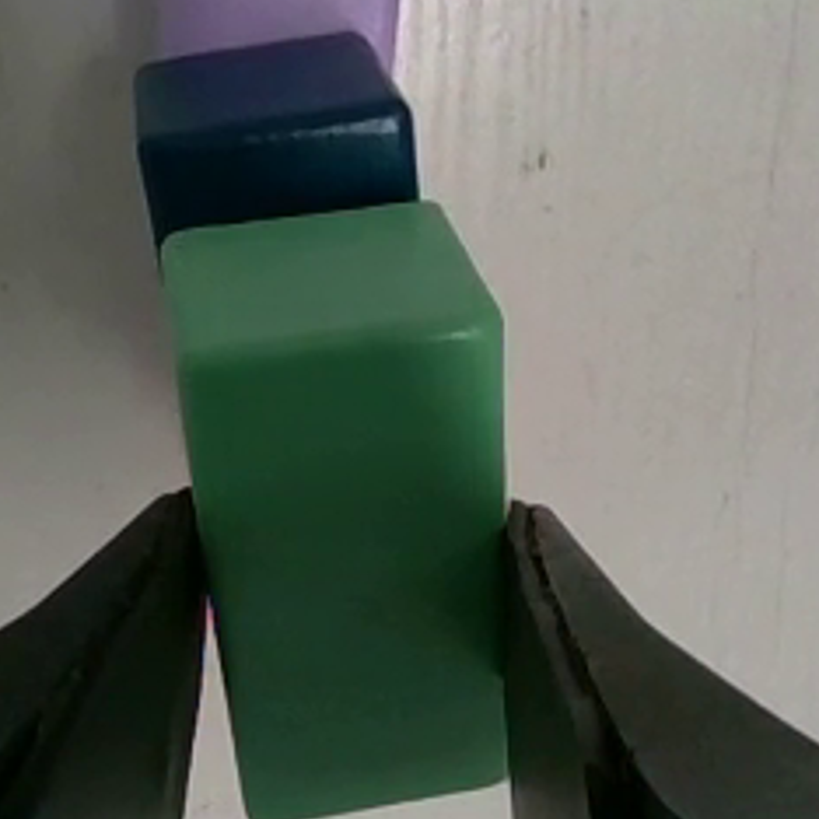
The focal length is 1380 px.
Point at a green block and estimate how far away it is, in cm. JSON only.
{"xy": [341, 330], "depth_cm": 12.5}
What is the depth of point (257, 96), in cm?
15.6
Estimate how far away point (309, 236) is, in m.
0.143
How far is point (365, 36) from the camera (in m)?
0.174
